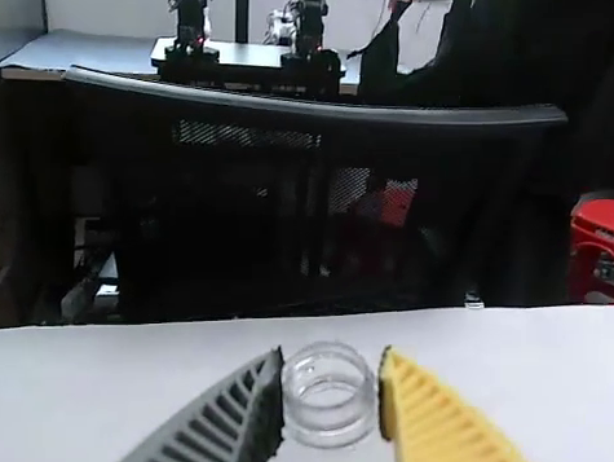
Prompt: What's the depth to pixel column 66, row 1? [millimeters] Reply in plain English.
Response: The distance between the lens and pixel column 66, row 1 is 2029 mm.

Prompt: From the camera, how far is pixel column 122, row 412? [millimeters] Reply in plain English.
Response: From the lens, pixel column 122, row 412 is about 427 mm away.

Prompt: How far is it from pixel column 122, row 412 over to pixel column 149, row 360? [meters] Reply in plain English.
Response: The direct distance between pixel column 122, row 412 and pixel column 149, row 360 works out to 0.056 m.

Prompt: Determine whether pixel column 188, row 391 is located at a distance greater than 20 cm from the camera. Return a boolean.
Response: true

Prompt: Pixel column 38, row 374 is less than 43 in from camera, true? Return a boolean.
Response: true

